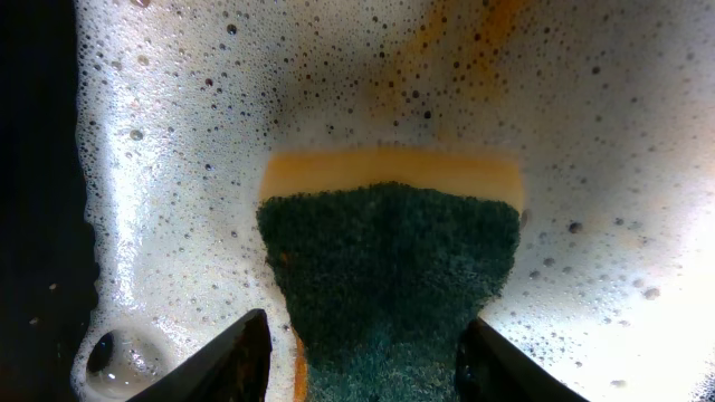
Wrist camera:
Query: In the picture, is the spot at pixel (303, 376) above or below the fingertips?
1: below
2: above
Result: 1
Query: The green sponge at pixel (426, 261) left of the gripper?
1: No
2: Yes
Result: 1
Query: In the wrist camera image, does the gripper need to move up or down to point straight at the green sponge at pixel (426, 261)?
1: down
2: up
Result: 2
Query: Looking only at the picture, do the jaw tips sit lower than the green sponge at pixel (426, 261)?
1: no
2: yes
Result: 2
